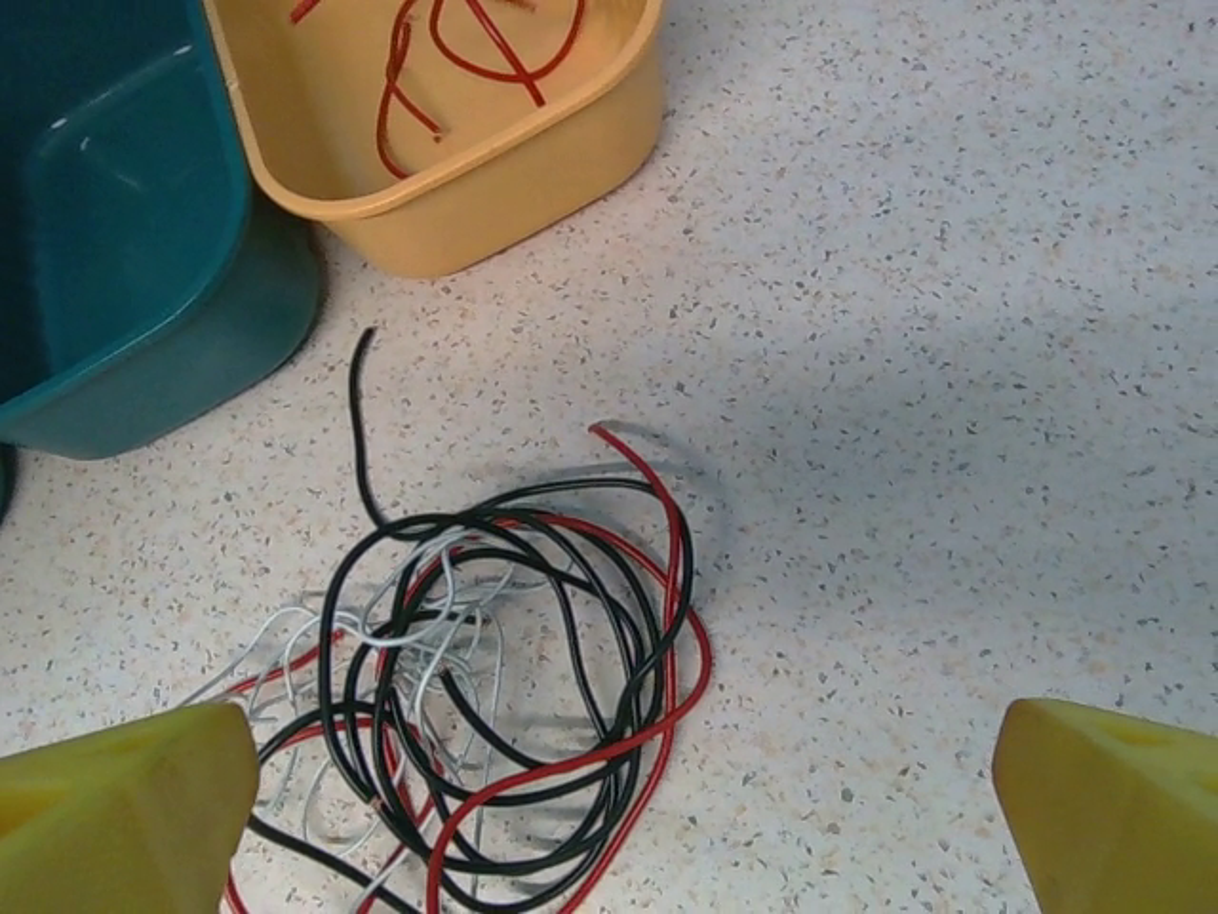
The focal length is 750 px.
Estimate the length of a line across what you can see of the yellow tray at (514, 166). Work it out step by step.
True size ≈ 15.5 cm
Opposite edges: (242, 138), (657, 138)
Size in the image = 657 - 242 = 415 px
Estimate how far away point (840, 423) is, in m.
0.255
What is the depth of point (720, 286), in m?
0.283
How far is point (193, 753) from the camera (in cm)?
8.2
